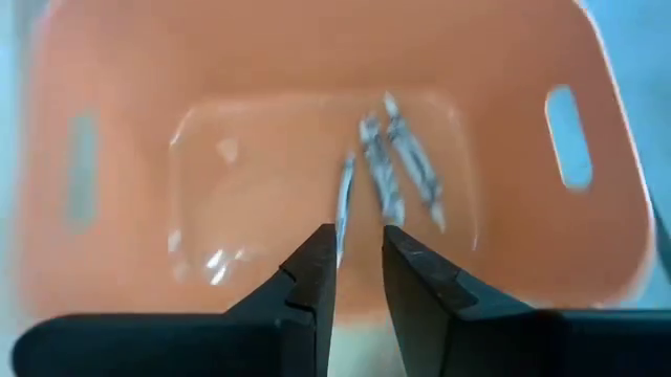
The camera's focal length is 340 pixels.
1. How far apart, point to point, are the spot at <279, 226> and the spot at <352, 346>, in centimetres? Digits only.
10.1
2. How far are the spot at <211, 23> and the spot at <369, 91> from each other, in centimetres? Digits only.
13.1
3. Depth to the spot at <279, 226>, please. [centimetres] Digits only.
25.3
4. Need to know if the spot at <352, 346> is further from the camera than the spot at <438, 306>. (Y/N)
Y
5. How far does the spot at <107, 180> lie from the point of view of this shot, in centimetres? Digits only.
17.9
